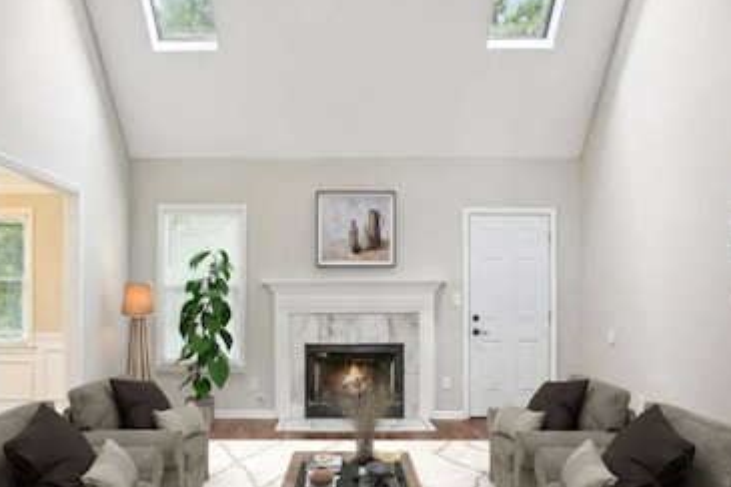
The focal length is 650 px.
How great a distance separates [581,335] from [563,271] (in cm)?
70

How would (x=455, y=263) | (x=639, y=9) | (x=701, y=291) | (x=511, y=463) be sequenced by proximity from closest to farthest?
(x=511, y=463), (x=701, y=291), (x=639, y=9), (x=455, y=263)

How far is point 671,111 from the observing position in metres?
5.18

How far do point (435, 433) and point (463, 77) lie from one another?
3.41 meters

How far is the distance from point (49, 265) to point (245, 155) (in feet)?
8.11

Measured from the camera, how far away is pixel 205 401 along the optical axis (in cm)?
603

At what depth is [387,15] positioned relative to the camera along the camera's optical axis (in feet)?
19.2

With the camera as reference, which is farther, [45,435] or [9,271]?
[9,271]

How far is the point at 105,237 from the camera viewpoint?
617 centimetres

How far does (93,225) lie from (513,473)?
4235mm

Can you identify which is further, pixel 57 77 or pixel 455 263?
pixel 455 263

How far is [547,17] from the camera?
244 inches

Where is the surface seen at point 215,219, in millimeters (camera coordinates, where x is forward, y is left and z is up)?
(6920, 1616, 246)

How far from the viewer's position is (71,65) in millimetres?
5454

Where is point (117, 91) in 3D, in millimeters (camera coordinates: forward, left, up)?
(6376, 2437, 1477)

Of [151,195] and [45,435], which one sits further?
[151,195]

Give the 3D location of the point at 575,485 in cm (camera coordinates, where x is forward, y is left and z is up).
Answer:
(284, -93, -108)

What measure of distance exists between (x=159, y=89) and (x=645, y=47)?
4.41 meters

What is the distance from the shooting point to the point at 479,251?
6.91m

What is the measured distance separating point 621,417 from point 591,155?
12.2 feet

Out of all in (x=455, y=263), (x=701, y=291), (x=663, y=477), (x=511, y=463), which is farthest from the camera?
(x=455, y=263)

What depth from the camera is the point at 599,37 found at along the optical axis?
6.18m

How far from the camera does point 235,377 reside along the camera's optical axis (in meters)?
6.71
